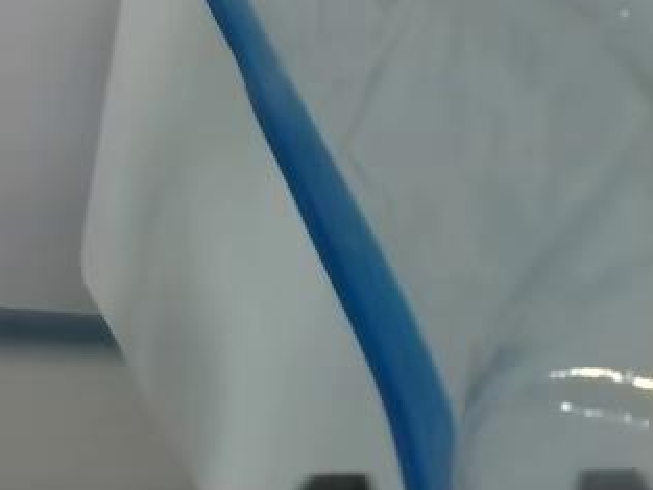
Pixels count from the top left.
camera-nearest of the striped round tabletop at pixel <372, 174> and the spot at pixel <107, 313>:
striped round tabletop not visible
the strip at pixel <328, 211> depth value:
45.4 cm
